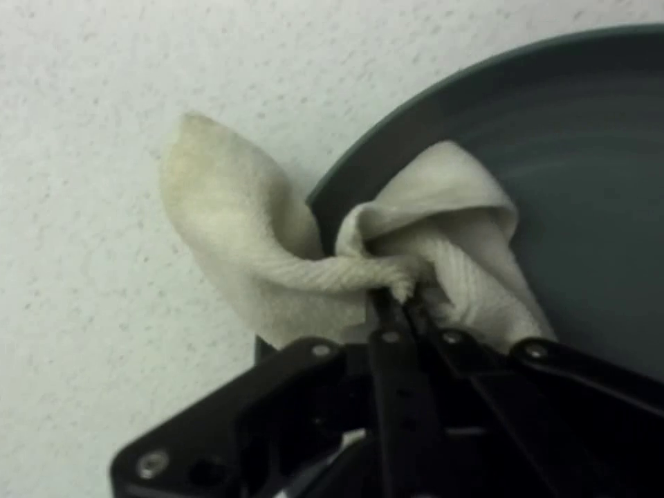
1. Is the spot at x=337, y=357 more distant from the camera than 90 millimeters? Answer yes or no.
yes
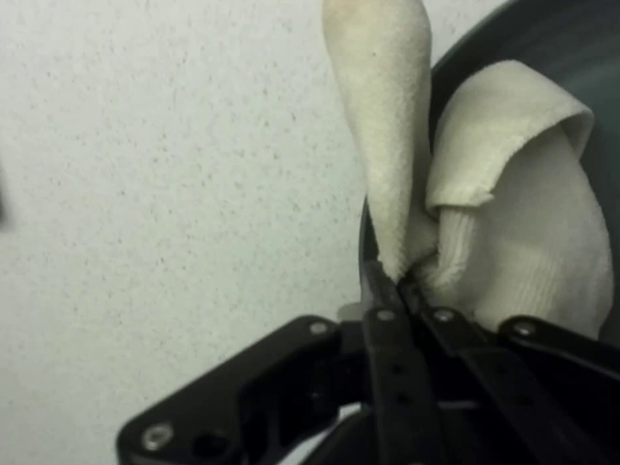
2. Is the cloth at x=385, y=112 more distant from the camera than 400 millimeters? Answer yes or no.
no
